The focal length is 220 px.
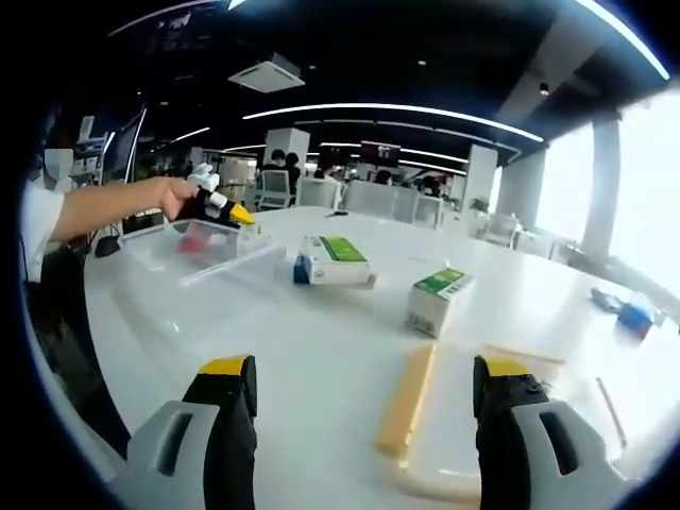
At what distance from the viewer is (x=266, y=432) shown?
108mm

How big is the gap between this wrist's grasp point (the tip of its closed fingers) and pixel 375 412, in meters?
0.07

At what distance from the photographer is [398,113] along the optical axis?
4044 millimetres

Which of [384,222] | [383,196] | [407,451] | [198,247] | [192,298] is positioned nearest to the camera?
[407,451]

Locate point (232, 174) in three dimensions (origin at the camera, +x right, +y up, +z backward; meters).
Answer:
(-2.956, 1.890, -4.154)

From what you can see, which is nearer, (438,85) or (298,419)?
(298,419)

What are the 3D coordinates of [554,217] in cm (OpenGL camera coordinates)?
(324.7, 71.8, -279.0)

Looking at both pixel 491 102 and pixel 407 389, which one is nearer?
pixel 407 389

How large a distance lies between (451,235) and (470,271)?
0.51m

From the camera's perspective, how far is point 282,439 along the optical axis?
4.21 inches

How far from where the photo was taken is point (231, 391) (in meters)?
0.07

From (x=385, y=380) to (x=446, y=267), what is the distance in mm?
400

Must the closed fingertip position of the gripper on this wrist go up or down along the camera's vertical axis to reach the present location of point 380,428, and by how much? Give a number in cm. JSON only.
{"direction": "down", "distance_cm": 6.8}

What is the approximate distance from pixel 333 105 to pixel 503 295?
4.51 m

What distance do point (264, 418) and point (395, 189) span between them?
1594 millimetres

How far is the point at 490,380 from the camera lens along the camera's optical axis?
7.6cm

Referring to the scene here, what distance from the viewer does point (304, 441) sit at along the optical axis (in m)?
0.11

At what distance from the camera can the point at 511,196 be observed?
4.50 m

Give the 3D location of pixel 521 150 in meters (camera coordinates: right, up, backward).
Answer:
(3.847, 2.672, -4.057)

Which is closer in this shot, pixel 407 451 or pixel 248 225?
pixel 407 451

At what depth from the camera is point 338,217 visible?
0.98 m

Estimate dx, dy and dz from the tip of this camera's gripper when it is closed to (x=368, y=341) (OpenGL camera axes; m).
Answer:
(-0.007, -0.033, -0.103)

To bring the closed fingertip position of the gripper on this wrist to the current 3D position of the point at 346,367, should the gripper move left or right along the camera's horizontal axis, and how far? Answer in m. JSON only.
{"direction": "left", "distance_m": 0.027}

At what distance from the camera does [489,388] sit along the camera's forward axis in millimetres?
72

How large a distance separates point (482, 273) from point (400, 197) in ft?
3.67

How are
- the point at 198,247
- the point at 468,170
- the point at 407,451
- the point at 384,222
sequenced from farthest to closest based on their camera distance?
1. the point at 468,170
2. the point at 384,222
3. the point at 198,247
4. the point at 407,451

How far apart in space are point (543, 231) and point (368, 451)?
14.701ft
